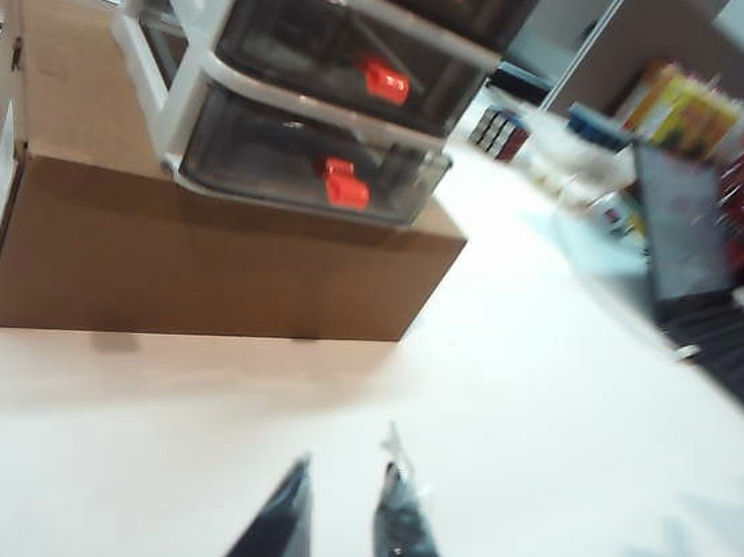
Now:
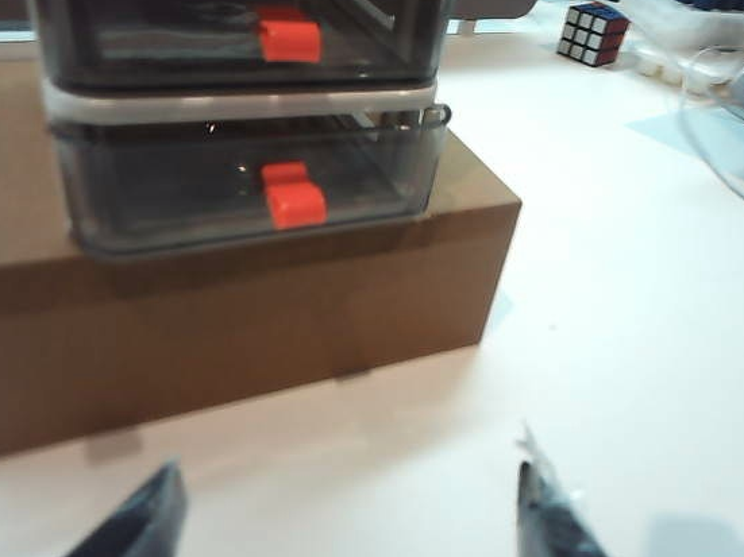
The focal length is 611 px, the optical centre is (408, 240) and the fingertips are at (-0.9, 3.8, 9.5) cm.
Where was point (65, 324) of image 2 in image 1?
[133, 230]
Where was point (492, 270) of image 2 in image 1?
[429, 286]
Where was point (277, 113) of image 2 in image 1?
[351, 126]
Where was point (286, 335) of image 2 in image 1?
[274, 291]
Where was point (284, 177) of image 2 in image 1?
[340, 170]
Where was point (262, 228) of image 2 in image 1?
[308, 201]
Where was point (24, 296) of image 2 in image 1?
[119, 198]
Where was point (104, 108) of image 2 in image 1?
[250, 85]
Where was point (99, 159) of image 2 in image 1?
[227, 118]
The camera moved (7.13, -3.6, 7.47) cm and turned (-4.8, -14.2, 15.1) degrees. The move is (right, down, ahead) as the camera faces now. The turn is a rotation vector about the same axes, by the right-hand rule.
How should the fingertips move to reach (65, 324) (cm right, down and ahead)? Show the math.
Match in image 1: (133, 230)
Lens distortion: small
With the camera's turn undone = (133, 230) rotated by (4.8, 14.2, -15.1) degrees = (298, 229)
Shift in x = 298 - 65 = 233 px
Pixels from centre = 298 - 408 = -110 px
Depth = (focal length * move right - pixels from centre * move ahead) / shift = (611 * 7.13 - (-110) * 7.47) / 233 = (4356.43 - (-821.7)) / 233 = 5178.13 / 233 = 22.2 cm
Right of the camera = (x - centre x) * depth / focal length = (65 - 408) * 22.2 / 611 = -12.5 cm
Down from the camera = (y - centre y) * depth / focal length = (324 - 240) * 22.2 / 611 = 3.1 cm
From the fingertips = (right, down, depth) - fingertips = (-12.5, 3.1, 22.2) - (-0.9, 3.8, 9.5) = (-11.6, -0.7, 12.7) cm
Between the fingers? no
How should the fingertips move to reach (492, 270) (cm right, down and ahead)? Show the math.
Match in image 1: (429, 286)
Lens distortion: small
With the camera's turn undone = (429, 286) rotated by (4.8, 14.2, -15.1) degrees = (588, 208)
Shift in x = 588 - 492 = 96 px
Pixels from centre = 588 - 408 = 180 px
Depth = (focal length * move right - pixels from centre * move ahead) / shift = (611 * 7.13 - 180 * 7.47) / 96 = (4356.43 - 1344.6) / 96 = 3011.83 / 96 = 31.4 cm
Right of the camera = (x - centre x) * depth / focal length = (492 - 408) * 31.4 / 611 = 4.3 cm
Down from the camera = (y - centre y) * depth / focal length = (270 - 240) * 31.4 / 611 = 1.5 cm
From the fingertips = (right, down, depth) - fingertips = (4.3, 1.5, 31.4) - (-0.9, 3.8, 9.5) = (5.2, -2.3, 21.9) cm
Between the fingers? no
